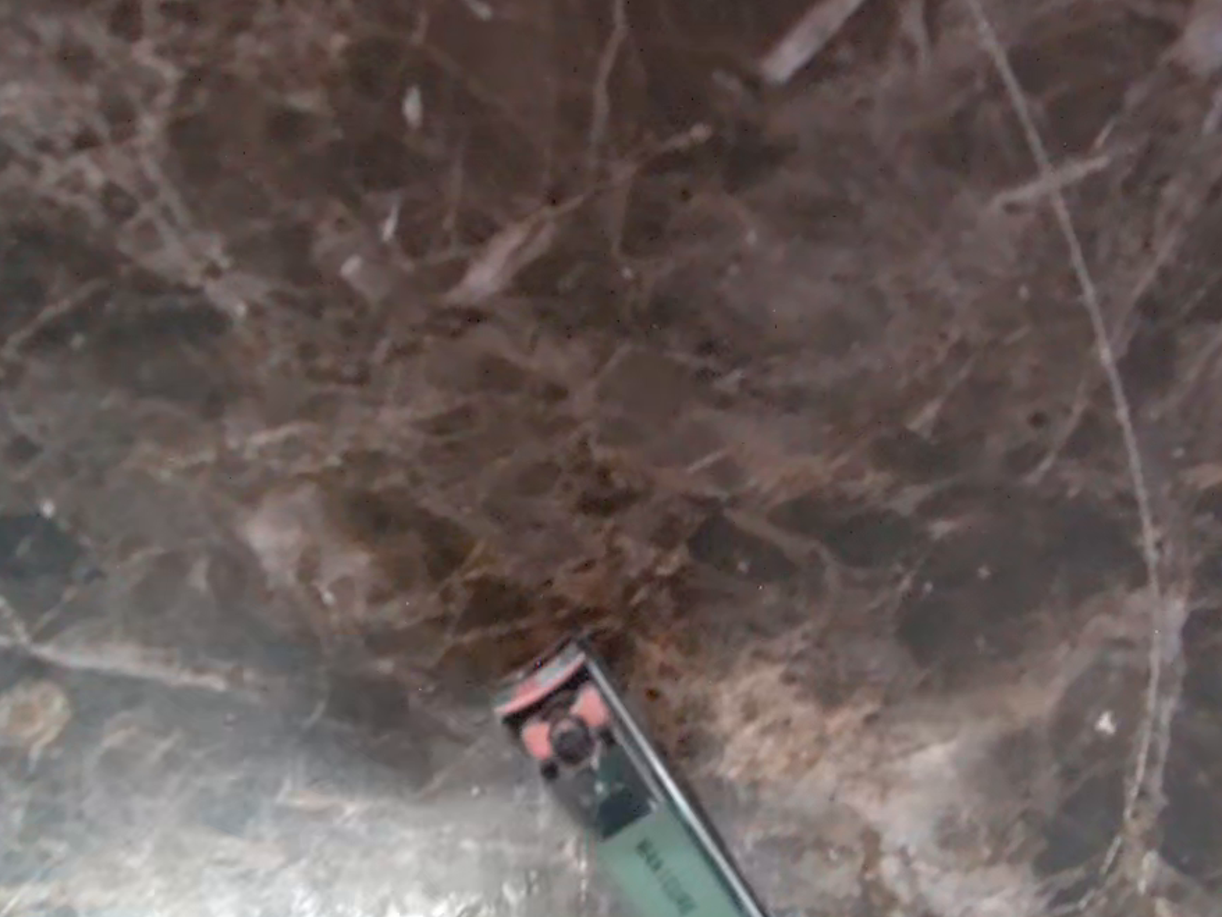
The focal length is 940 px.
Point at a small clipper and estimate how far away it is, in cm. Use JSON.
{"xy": [576, 729], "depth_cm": 11.2}
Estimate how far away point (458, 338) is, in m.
0.105
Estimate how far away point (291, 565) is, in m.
0.109
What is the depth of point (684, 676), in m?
0.117
